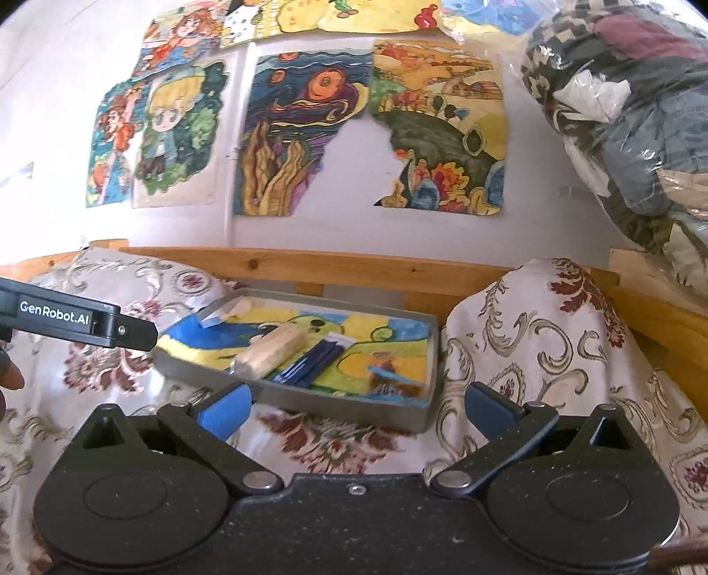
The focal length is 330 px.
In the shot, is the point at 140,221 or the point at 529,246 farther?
the point at 140,221

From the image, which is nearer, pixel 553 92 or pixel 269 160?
pixel 553 92

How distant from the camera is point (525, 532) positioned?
0.126 feet

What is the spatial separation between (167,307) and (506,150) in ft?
2.12

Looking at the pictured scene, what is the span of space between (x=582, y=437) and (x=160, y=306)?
523 millimetres

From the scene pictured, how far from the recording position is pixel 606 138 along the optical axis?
11.20 inches

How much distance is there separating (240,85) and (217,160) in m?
0.18

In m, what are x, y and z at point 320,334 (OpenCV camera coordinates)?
(-0.059, 0.046, 0.505)

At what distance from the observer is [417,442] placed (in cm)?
29.0

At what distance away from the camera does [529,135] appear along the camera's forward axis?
51.4 centimetres

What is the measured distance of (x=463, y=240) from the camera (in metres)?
0.58

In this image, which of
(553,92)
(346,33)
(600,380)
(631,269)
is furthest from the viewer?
(346,33)

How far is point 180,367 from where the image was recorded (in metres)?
0.36

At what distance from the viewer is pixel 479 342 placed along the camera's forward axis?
38.2 cm

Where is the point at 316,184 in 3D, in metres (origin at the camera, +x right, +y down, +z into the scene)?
(-0.080, -0.228, 0.598)

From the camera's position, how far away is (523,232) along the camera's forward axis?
55.8 centimetres

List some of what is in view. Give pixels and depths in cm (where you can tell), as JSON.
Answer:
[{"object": "pale cracker pack", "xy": [271, 350], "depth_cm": 39.7}, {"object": "blue-and-brown snack bag", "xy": [392, 381]}, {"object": "grey tray", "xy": [336, 405], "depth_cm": 31.4}, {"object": "dark blue packet", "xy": [310, 361], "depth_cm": 41.1}]

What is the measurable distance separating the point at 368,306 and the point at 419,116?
365 millimetres
